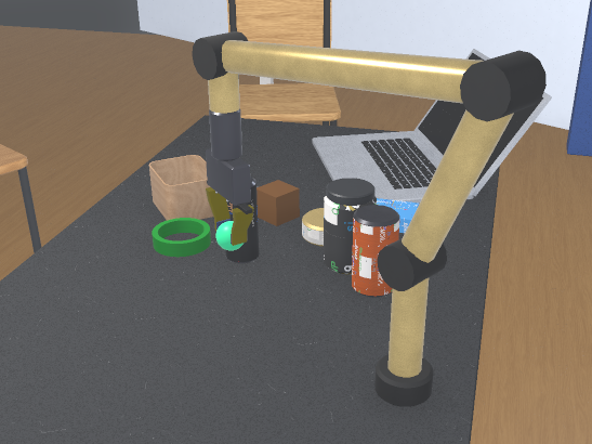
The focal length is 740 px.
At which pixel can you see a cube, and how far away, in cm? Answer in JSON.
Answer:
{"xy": [278, 203], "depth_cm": 127.9}

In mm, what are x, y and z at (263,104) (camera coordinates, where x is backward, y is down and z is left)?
(-2912, -457, 126)

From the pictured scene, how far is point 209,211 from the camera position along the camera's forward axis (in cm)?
132.5

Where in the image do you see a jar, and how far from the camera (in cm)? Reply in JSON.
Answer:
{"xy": [341, 220], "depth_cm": 110.0}

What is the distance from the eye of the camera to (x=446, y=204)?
0.734 m

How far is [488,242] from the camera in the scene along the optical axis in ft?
4.051

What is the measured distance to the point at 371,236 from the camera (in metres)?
1.037

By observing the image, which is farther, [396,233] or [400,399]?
[396,233]

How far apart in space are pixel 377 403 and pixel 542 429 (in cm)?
122.2

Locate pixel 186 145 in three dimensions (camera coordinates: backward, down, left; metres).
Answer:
(-1.656, -0.169, 0.242)

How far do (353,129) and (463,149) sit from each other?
1.061 metres

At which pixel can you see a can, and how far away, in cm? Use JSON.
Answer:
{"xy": [367, 244], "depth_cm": 104.5}

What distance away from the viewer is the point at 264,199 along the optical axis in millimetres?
1296

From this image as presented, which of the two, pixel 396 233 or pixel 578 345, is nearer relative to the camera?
pixel 396 233

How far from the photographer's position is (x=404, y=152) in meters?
1.576

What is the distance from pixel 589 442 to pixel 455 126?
0.925 metres

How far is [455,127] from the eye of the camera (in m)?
1.546

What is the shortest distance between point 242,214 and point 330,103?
196.8 centimetres

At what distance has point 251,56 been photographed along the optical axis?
886 millimetres

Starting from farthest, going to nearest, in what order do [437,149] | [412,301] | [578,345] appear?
1. [578,345]
2. [437,149]
3. [412,301]
